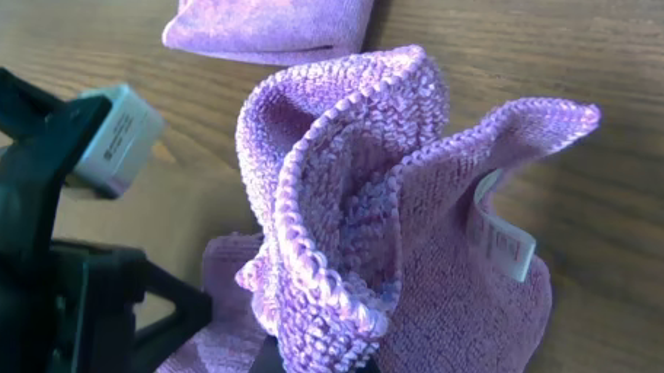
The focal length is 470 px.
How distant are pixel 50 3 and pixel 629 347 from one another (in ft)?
2.022

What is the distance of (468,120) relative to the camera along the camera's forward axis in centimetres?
24.3

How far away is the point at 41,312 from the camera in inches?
6.03

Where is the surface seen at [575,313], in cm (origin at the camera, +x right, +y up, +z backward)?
(9.6, -5.0, -19.2)

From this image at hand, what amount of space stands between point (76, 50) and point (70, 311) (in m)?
0.387

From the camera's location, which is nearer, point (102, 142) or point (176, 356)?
point (102, 142)

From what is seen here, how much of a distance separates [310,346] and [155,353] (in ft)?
0.536

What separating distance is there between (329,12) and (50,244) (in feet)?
0.638

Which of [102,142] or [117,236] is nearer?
[102,142]

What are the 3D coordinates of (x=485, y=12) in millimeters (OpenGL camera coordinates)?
(85, 97, -265)

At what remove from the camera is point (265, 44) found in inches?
11.58

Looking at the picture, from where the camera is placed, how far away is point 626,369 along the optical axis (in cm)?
17.9

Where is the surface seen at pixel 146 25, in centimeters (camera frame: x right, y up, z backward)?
(-16.7, 14.5, -41.2)

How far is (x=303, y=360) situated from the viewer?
0.225ft

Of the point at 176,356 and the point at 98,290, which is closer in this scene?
the point at 98,290

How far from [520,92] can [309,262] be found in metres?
0.202

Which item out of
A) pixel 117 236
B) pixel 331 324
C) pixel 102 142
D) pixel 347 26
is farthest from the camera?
pixel 117 236

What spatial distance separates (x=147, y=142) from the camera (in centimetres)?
19.1

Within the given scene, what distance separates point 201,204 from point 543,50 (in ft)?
0.703

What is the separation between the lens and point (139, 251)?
0.171 meters

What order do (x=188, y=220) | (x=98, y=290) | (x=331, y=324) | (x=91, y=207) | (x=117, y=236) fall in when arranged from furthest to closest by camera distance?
(x=91, y=207)
(x=117, y=236)
(x=188, y=220)
(x=98, y=290)
(x=331, y=324)

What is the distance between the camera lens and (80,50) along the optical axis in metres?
0.446

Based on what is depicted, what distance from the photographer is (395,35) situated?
28.5cm
